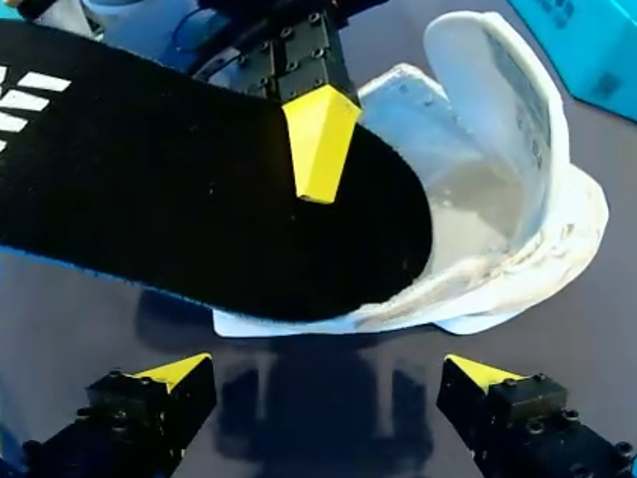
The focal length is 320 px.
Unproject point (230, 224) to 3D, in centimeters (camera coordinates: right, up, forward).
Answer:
(-2.4, 0.4, 8.6)

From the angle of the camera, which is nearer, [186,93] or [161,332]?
[186,93]

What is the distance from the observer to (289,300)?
100 millimetres

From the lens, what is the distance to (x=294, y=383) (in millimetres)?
182

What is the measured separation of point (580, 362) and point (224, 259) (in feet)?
0.859

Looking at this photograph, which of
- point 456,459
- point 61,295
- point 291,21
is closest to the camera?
point 291,21

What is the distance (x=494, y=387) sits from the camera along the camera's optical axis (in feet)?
0.225

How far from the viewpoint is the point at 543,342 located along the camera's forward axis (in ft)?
0.593

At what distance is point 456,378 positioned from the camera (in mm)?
91

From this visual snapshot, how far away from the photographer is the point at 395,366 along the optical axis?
0.183m

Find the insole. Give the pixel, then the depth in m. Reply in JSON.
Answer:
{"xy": [126, 176], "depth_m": 0.061}

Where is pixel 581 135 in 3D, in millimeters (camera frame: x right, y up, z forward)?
(284, 115, 245)

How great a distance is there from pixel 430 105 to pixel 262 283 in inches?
3.95

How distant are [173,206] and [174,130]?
20 mm

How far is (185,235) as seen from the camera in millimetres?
74

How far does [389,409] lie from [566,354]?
0.145m

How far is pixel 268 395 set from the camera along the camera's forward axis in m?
0.179

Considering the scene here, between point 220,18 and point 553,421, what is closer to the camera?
point 553,421

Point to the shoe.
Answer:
(512,145)
